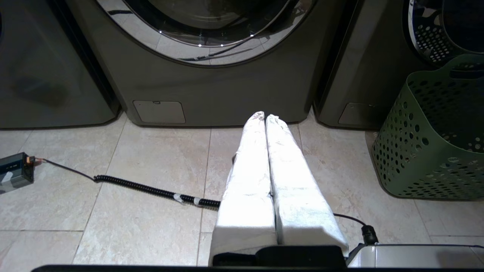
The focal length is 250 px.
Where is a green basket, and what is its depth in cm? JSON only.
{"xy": [427, 150], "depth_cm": 57.2}
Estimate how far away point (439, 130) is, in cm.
83.4
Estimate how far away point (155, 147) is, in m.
0.87
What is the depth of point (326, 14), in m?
0.60
